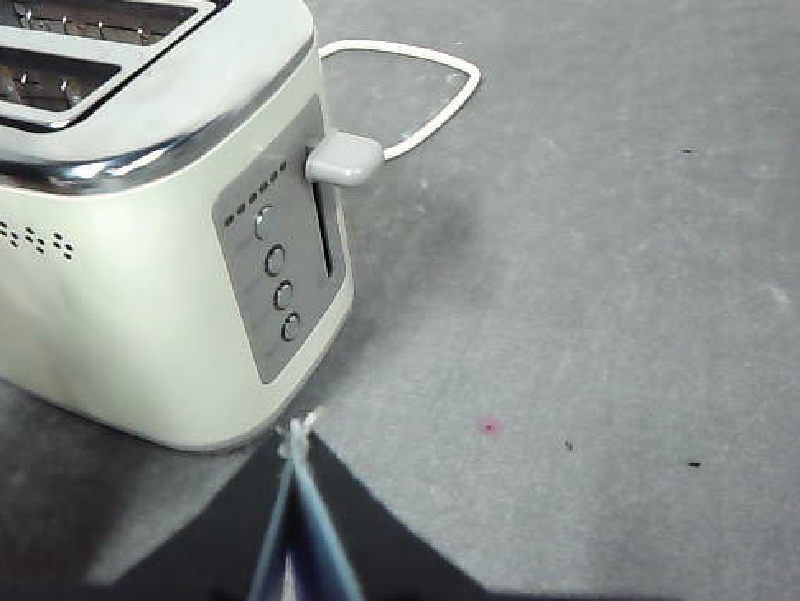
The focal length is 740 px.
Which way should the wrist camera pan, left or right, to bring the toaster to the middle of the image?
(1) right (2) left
2
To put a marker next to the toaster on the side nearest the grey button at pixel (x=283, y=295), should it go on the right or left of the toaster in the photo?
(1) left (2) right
2
